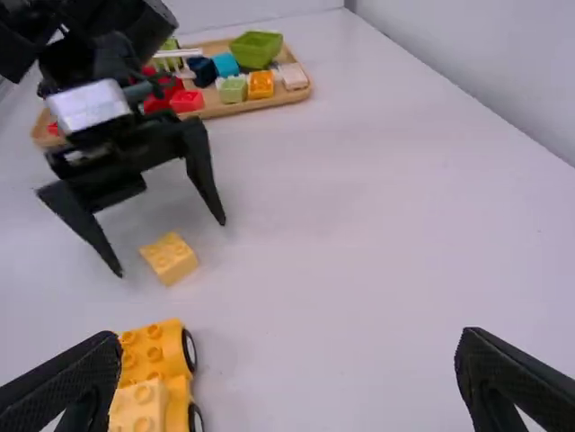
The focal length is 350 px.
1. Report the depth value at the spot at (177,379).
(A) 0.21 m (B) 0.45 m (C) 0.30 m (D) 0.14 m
A
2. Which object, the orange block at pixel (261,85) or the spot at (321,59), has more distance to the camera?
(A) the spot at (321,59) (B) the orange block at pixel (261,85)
A
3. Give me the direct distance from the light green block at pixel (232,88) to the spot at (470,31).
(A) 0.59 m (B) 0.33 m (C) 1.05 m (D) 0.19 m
B
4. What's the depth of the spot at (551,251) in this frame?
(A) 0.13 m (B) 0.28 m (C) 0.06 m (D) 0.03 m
B
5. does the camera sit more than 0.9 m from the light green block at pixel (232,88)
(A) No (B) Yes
A
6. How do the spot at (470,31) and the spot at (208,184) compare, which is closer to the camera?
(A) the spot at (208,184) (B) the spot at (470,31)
A
